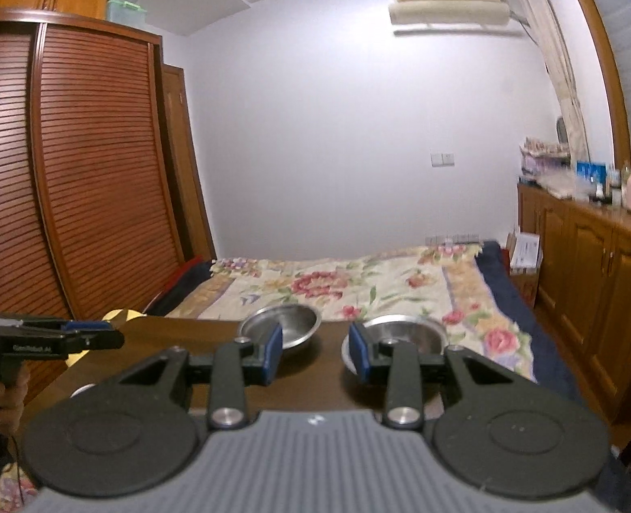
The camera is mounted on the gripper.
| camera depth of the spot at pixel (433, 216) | 2076 mm. |
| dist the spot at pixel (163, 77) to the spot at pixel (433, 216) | 1985 mm. |
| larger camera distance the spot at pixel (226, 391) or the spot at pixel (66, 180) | The spot at pixel (66, 180). |
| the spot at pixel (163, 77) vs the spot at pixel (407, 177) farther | The spot at pixel (407, 177). |
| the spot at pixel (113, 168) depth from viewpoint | 1034 mm. |
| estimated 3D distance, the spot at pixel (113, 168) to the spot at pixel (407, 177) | 1833 mm. |
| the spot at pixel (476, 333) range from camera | 783 mm. |
